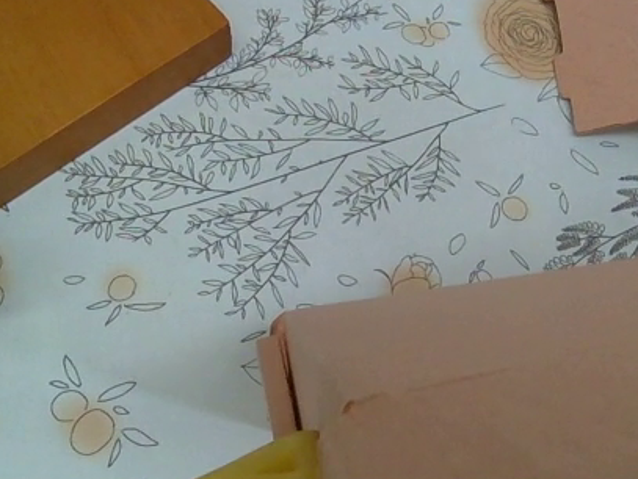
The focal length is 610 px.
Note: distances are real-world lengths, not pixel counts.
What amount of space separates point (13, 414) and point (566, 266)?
178 mm

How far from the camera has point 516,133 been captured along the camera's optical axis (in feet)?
0.728

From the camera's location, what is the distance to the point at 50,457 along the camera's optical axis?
168mm

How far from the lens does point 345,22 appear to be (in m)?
0.231

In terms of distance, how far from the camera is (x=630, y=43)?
22.1 cm

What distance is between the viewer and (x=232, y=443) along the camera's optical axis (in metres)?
0.174

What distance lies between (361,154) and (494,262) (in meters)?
0.058

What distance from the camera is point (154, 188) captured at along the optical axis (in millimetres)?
199

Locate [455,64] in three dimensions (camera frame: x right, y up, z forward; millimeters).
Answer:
(51, 66, 230)

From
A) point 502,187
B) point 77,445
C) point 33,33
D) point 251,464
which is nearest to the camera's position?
point 251,464

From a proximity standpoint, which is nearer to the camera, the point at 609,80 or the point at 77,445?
the point at 77,445

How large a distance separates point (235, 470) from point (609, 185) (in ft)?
0.617

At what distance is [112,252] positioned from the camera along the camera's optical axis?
19.0 centimetres

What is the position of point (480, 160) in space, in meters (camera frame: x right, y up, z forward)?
(0.057, 0.028, 0.216)

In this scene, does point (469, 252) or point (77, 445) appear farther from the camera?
point (469, 252)

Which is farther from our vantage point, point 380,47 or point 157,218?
point 380,47

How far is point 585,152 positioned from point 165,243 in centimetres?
15.3

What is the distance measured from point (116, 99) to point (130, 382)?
0.087m

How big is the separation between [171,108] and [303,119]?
4.5 centimetres

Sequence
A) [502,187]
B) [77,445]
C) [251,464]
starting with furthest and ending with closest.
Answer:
1. [502,187]
2. [77,445]
3. [251,464]

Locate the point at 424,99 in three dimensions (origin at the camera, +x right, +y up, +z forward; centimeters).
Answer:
(3.8, 5.1, 22.3)

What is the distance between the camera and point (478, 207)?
21.0 centimetres

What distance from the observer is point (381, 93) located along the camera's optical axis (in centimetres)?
22.1
